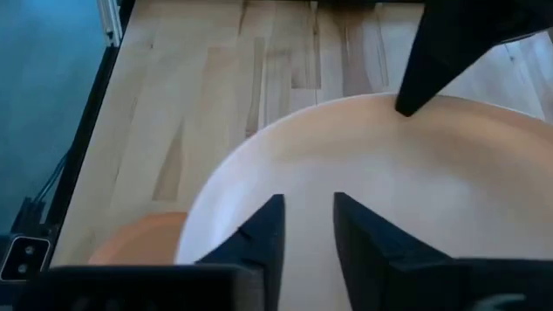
Would you say the surface at (91, 29) or the surface at (412, 88) is farther from the camera? -> the surface at (91, 29)
Under 0.25 m from the camera, the surface at (358, 48)? Write 1 for yes and 0 for no. -> 0
Need depth of the surface at (278, 70) from the camera. -> about 0.427 m
From where this photo was taken, how far away is the surface at (351, 59)? -> about 0.431 m
Estimate the true distance between the surface at (166, 86) and the surface at (358, 48). -> about 0.300 m
The surface at (166, 86) is less than 0.9 m from camera, true? Write 1 for yes and 0 for no. -> 1
